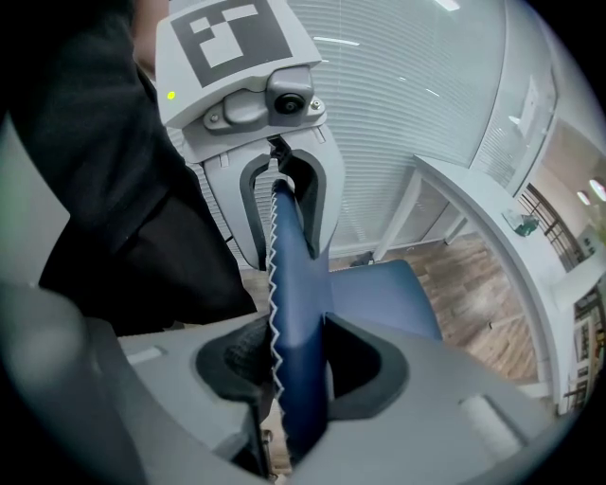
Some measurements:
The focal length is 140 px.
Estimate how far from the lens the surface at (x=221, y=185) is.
That's 3.4 inches.
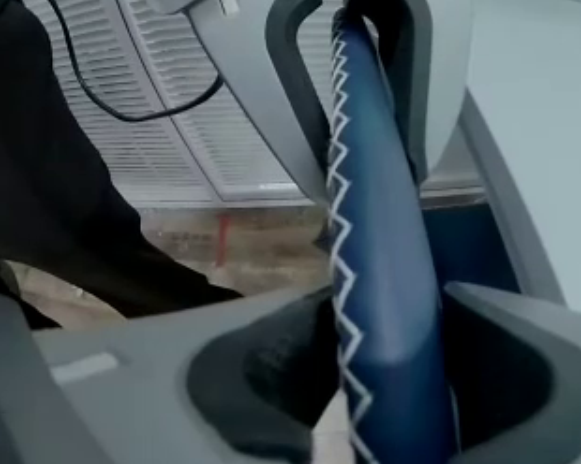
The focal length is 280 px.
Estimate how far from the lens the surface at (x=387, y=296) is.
That's 3.3 inches.
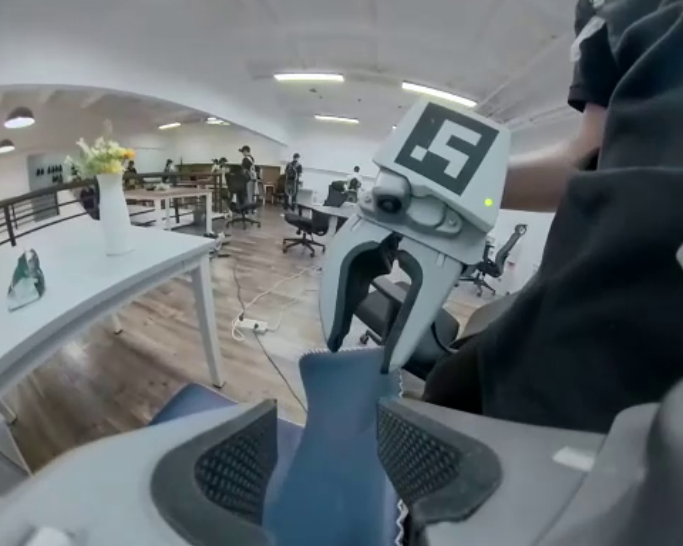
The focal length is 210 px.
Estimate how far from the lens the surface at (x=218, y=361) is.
That's 35.1 inches.
